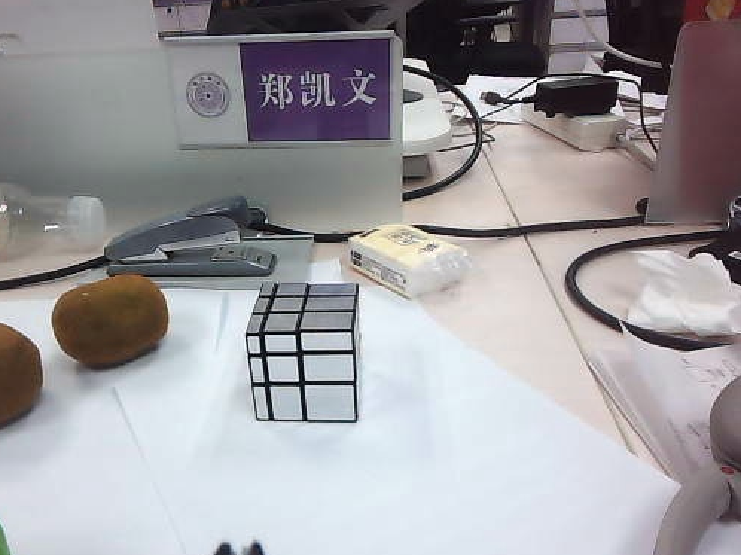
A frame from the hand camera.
Input: If you listed the objects in the order a Hebrew reader scans a line, which comes last, the kiwi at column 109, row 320 or the power strip?
Output: The kiwi
Input: If the wrist turned the camera away from the kiwi, would it be turning left or right?
Output: Right
Input: If the grey stapler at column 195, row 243 drifted to the right in the image and the power strip didn't move, would the two get closer horizontally?
Output: Yes
Input: Which of the power strip or the kiwi would a ball rolled straight from the camera at constant speed hit first, if aimed at each in turn?
Output: The kiwi
Input: Starting at the camera, which would the arm touch after the shorter straight move, the power strip or the kiwi?
Output: The kiwi
Input: Suppose a camera move to centre the grey stapler is too small. Which side of centre will the grey stapler still be on, right or left?
Output: Left
